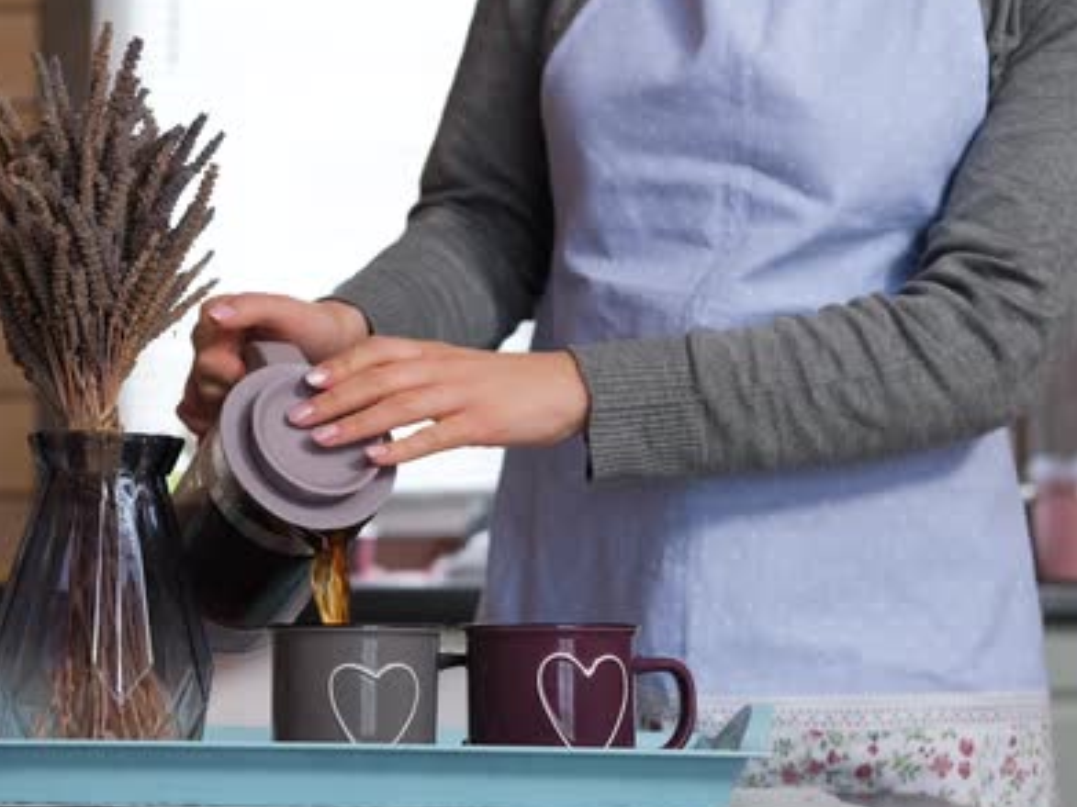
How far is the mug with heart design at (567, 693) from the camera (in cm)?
227.1
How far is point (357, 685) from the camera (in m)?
2.261
